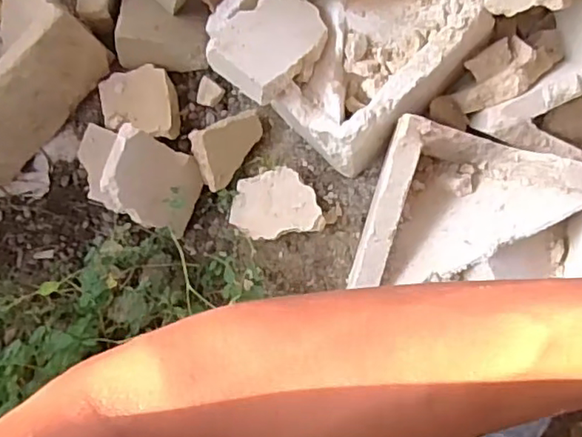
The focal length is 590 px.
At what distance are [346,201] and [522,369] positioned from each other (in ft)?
1.382

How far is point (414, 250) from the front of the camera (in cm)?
51.6

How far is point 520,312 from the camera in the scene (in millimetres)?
191

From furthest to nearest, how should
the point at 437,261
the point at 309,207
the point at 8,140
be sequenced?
the point at 8,140 > the point at 309,207 > the point at 437,261

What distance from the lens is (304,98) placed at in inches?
21.65

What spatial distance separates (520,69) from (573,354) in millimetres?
417

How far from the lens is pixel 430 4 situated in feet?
1.739

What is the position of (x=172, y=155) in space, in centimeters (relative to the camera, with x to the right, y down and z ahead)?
(-11.8, -6.3, 59.1)

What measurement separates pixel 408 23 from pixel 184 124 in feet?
0.883

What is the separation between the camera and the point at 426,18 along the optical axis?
530mm

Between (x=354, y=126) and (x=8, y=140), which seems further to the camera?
(x=8, y=140)

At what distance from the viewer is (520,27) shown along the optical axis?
0.613m

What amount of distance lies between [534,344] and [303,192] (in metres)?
0.410

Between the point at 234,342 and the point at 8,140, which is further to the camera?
the point at 8,140

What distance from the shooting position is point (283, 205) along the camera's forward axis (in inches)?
23.21

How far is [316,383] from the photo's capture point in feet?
0.633

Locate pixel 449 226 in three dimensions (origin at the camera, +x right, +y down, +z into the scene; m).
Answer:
(0.138, 0.007, 0.514)

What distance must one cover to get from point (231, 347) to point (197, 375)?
0.014 metres

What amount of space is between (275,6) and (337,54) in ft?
0.234

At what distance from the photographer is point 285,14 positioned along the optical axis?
0.537m

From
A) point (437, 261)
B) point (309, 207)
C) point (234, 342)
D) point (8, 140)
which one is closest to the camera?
point (234, 342)

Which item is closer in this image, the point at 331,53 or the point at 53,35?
the point at 331,53

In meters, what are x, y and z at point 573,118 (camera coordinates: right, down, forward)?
(0.286, -0.102, 0.593)
